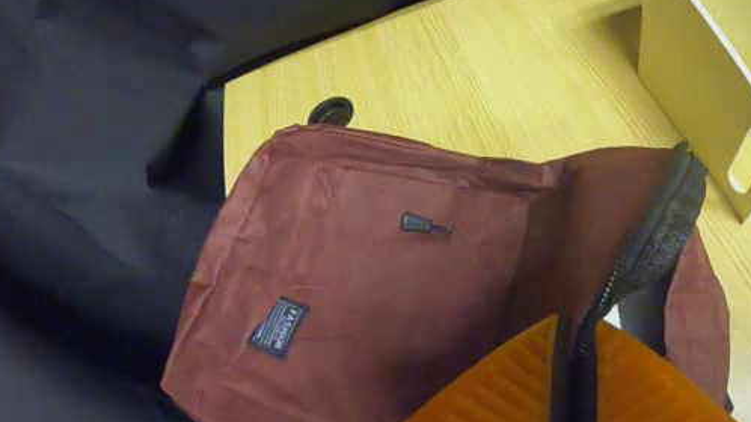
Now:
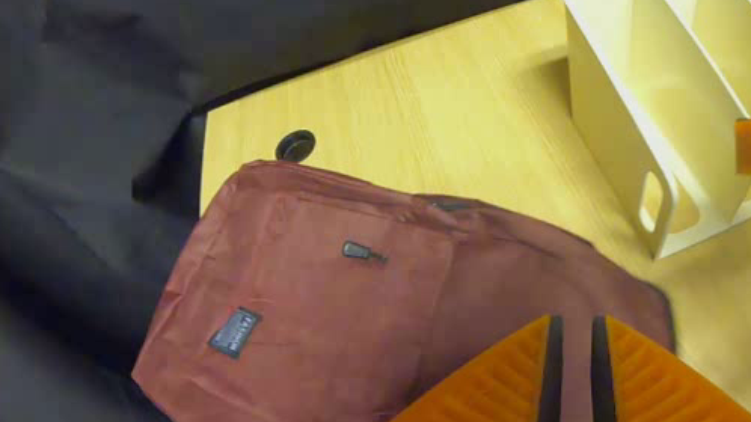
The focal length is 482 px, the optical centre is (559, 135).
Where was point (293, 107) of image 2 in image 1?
[323, 73]
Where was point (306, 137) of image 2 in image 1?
[342, 105]
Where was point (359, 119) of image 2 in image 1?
[401, 83]
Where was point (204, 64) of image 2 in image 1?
[221, 29]
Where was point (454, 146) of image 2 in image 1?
[512, 108]
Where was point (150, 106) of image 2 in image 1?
[160, 81]
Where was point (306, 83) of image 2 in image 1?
[336, 46]
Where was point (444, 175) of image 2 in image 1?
[504, 138]
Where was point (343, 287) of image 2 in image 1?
[409, 268]
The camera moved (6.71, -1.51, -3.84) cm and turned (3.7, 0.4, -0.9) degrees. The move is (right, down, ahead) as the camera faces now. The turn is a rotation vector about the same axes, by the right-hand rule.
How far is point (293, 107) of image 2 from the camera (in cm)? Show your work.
Match in image 1: (323, 73)
Lens distortion: too large to triangulate
Depth: about 59.4 cm
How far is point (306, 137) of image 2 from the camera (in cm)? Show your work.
Match in image 1: (342, 105)
Lens distortion: too large to triangulate
Depth: about 55.6 cm
